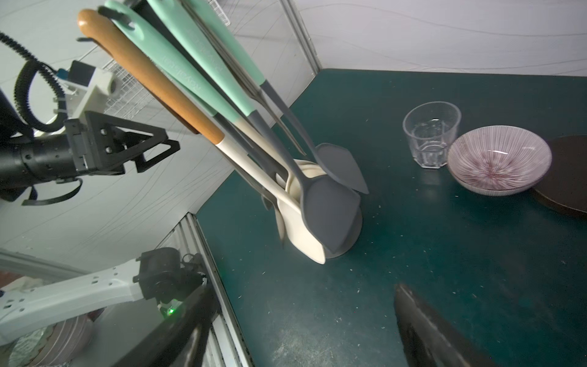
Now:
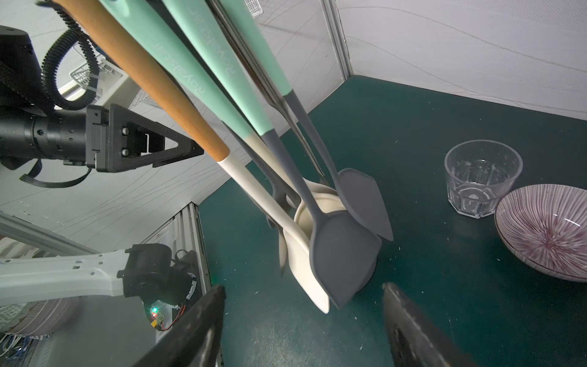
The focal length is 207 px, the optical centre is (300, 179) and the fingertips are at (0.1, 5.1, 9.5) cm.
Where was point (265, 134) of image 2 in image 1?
[250, 116]
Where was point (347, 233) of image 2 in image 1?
[330, 192]
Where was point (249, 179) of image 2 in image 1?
[242, 157]
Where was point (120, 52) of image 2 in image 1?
[137, 66]
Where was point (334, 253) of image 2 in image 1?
[321, 210]
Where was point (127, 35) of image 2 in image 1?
[142, 53]
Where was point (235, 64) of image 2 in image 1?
[220, 63]
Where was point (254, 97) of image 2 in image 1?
[237, 87]
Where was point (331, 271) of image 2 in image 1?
[322, 224]
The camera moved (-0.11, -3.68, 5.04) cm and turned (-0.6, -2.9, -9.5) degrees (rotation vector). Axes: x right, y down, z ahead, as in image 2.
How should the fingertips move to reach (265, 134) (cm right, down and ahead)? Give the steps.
Same point in image 1: (250, 116)
Lens distortion: small, but non-square pixels can throw off triangulation
Estimated depth: about 15.0 cm
Right of the camera: about -2.6 cm
Down from the camera: about -3.0 cm
Offset = (right, down, depth) - fingertips = (-2.6, -3.0, 15.0) - (0.1, 5.1, 9.5) = (-2.7, -8.1, 5.5) cm
If I closed now, would that point be between the fingertips? no
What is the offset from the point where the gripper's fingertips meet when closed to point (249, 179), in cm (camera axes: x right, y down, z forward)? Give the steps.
Same point in image 1: (242, 157)
Lens distortion: small
With the camera's turn undone = (242, 157) rotated by (0.6, 2.9, 9.5) degrees = (258, 147)
Shift in y = 147 - 179 = -32 px
Pixels from centre = 147 - 179 = -32 px
Depth = (focal length * move down - pixels from centre * move ahead) / shift = (207 * (-3.68) - (-32) * 5.04) / (-32) = (-761.76 - (-161.28)) / (-32) = -600.48 / (-32) = 18.8 cm
Right of the camera = (x - centre x) * depth / focal length = (249 - 300) * 18.8 / 207 = -4.6 cm
Down from the camera = (y - centre y) * depth / focal length = (179 - 179) * 18.8 / 207 = 0.0 cm
Offset = (right, down, depth) - fingertips = (-4.6, 0.0, 18.8) - (0.1, 5.1, 9.5) = (-4.7, -5.1, 9.3) cm
If I closed now, would that point be between the fingertips? no
